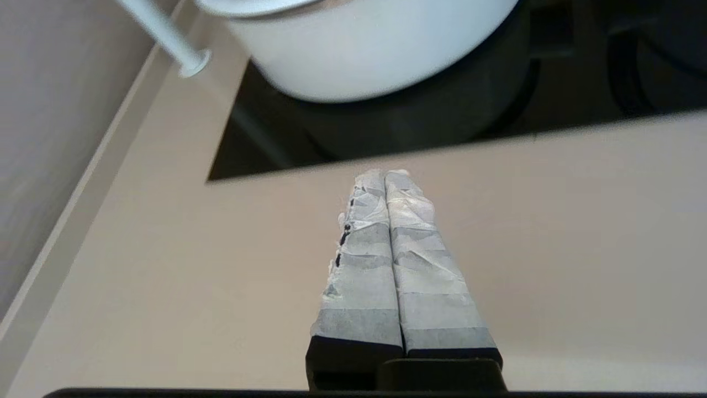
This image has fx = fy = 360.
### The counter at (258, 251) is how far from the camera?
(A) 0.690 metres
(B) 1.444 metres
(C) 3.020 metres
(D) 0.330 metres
(D) 0.330 metres

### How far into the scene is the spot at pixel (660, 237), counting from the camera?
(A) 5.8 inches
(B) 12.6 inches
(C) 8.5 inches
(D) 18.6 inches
(C) 8.5 inches

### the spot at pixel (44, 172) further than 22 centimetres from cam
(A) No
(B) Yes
(B) Yes

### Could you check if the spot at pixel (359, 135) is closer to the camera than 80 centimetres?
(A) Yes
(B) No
(A) Yes

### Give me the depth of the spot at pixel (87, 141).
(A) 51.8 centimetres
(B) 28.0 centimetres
(A) 51.8 centimetres

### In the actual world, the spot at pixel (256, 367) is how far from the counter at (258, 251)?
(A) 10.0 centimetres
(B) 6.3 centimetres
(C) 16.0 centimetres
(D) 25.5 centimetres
(A) 10.0 centimetres

